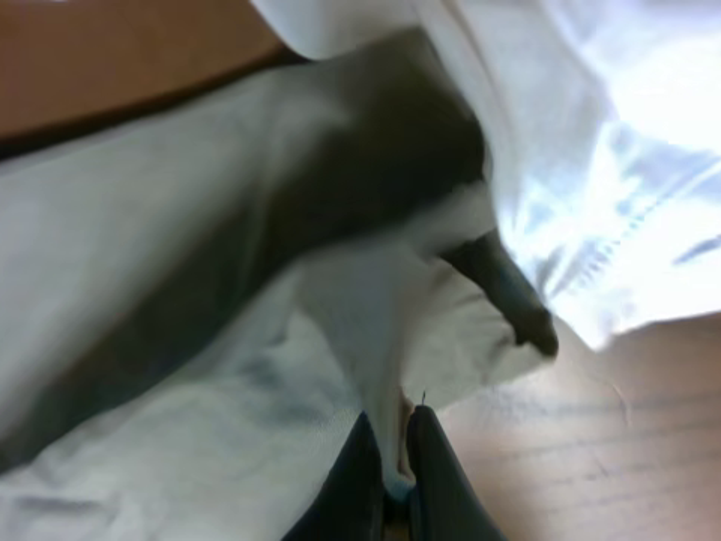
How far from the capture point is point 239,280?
7.29 inches

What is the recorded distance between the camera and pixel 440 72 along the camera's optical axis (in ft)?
0.47

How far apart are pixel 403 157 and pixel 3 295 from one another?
169 millimetres

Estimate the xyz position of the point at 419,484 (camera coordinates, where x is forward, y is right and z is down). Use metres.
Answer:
(0.065, 0.008, 0.029)

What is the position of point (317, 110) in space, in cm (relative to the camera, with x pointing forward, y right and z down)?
(15.3, -1.3, -5.0)

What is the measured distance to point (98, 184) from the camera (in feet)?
0.58

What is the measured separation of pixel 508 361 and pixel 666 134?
0.09 m

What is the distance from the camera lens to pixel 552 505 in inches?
8.21

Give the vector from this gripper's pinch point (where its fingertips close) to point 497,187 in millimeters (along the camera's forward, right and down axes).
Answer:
(44, 33, -59)

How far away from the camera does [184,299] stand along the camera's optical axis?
0.19 meters

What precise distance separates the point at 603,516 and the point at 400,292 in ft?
0.47

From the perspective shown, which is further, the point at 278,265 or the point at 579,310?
the point at 278,265

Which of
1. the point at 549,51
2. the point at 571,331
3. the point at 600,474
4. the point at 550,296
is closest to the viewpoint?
the point at 549,51

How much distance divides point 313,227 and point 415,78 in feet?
0.20

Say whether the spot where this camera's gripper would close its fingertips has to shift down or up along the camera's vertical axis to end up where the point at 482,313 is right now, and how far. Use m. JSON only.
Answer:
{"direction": "up", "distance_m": 0.019}

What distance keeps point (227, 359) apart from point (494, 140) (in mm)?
130

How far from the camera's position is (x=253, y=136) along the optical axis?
0.523 ft

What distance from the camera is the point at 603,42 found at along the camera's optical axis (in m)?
0.11

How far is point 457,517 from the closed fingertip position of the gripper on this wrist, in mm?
38

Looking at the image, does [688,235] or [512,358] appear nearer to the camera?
[688,235]

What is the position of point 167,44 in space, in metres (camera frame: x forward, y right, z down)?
(0.151, -0.058, -0.068)

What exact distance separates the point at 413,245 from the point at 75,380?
161 mm

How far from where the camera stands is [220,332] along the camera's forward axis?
0.641 feet

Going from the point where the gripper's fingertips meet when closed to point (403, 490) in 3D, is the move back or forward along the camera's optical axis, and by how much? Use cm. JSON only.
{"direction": "back", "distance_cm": 3.1}

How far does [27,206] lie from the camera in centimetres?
18.5

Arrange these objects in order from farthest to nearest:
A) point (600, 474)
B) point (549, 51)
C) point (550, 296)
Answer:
1. point (600, 474)
2. point (550, 296)
3. point (549, 51)
